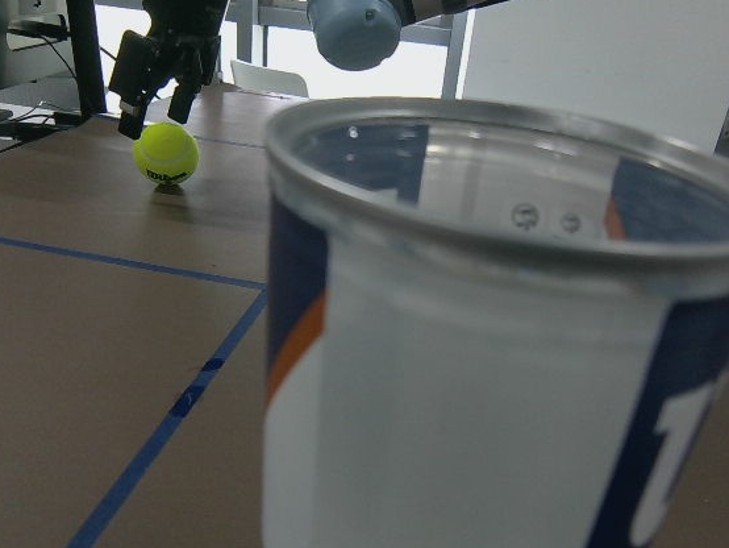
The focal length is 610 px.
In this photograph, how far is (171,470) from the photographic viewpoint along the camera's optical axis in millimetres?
312

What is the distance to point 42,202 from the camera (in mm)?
610

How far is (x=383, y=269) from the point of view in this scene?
113mm

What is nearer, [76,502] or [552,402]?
[552,402]

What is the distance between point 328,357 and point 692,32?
7.904 ft

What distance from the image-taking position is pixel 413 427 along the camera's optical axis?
0.116 metres

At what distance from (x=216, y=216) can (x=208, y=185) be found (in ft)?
0.319

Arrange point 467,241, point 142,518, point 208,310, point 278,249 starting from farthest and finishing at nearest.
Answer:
point 208,310
point 142,518
point 278,249
point 467,241

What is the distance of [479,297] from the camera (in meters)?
0.110

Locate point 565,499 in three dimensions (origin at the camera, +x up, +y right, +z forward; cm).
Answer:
(-4.7, 4.2, 12.5)

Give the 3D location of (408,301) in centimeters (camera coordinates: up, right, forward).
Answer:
(-0.5, 0.8, 11.2)

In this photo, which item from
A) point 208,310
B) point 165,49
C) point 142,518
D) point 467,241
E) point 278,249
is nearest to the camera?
point 467,241

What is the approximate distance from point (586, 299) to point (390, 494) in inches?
2.13

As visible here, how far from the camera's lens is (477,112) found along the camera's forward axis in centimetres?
19.1

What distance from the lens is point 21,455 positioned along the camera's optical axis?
0.312 m

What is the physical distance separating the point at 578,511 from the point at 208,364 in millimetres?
306

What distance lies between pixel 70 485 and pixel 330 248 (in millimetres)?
250

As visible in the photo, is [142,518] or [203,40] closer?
[142,518]

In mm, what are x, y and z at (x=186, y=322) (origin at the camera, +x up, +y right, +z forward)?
(-34, -127, 439)

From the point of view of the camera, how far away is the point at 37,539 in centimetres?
26.9

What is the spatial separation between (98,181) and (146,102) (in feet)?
0.454

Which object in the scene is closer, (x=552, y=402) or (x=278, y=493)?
(x=552, y=402)

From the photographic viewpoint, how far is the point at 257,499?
0.300m
